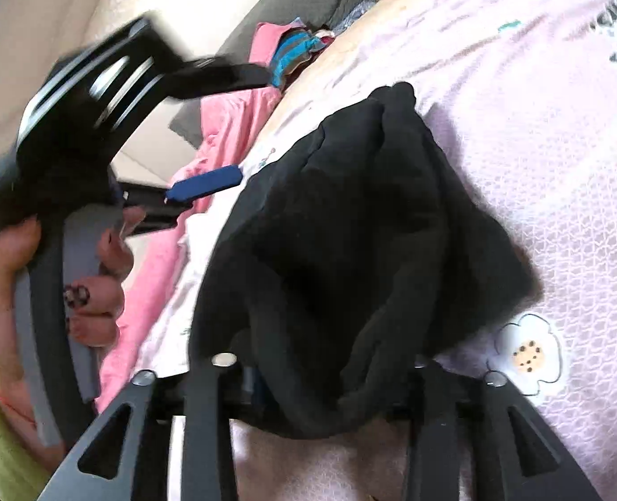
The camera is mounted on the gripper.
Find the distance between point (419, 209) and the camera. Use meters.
Its depth is about 0.105 m.

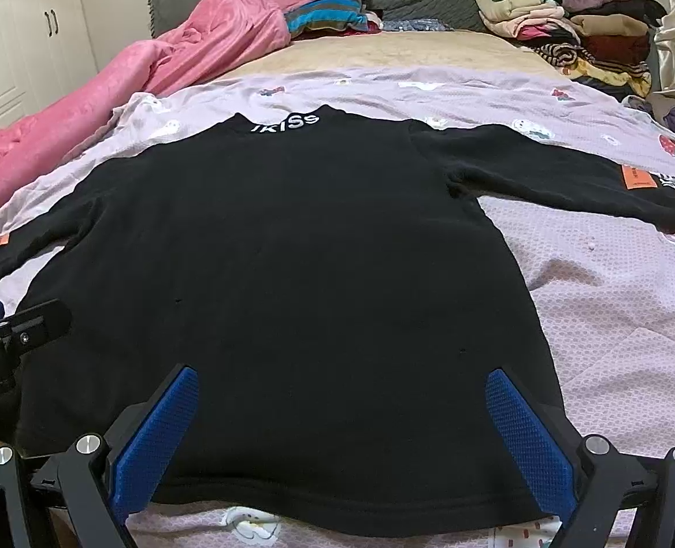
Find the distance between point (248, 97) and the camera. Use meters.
Its depth is about 0.626 m.

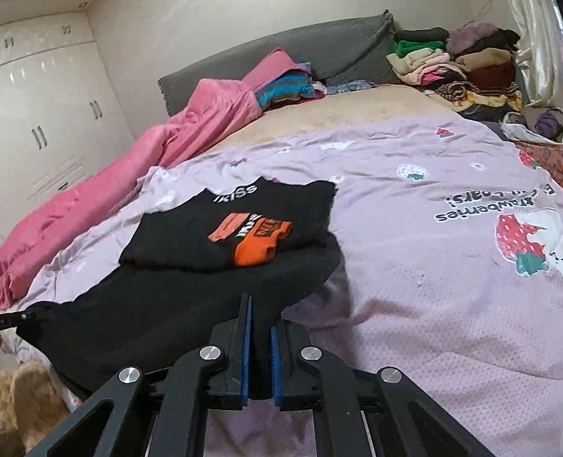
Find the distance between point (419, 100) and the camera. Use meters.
Its depth is about 0.998 m.

